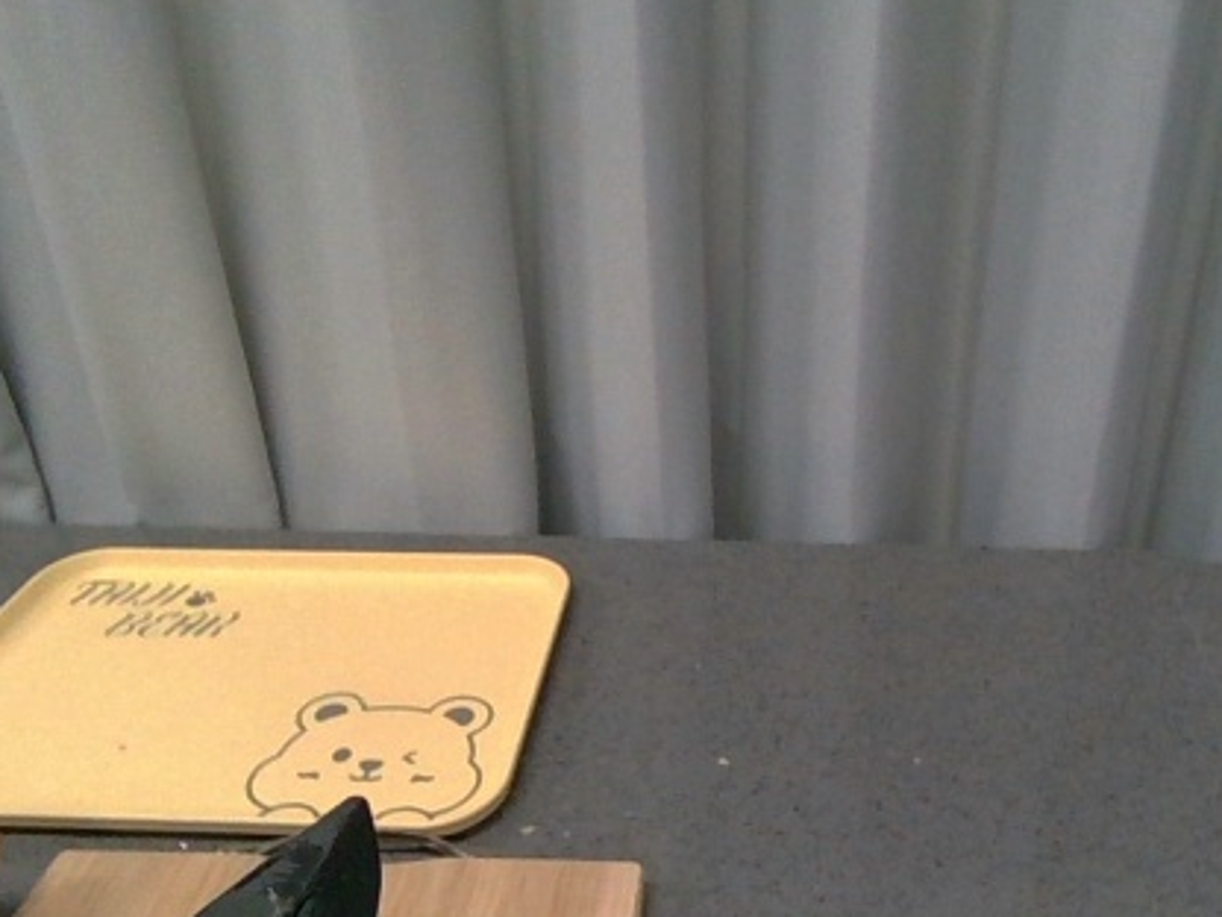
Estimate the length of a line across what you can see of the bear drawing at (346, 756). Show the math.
True size ~ 9.8 cm
Endpoints: (272, 755), (474, 760)
Size in the image = sqrt((474 - 272)**2 + (760 - 755)**2) = 202 px
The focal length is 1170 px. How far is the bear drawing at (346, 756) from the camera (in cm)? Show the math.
Depth = focal length * true size / size in the image = 1170 * 9.8 / 202 = 56.8 cm
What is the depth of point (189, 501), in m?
0.73
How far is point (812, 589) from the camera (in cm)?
68.8
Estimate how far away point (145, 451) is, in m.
0.71
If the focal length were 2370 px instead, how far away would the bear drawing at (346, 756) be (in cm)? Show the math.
Depth = focal length * true size / size in the image = 2370 * 9.8 / 202 = 115.0 cm
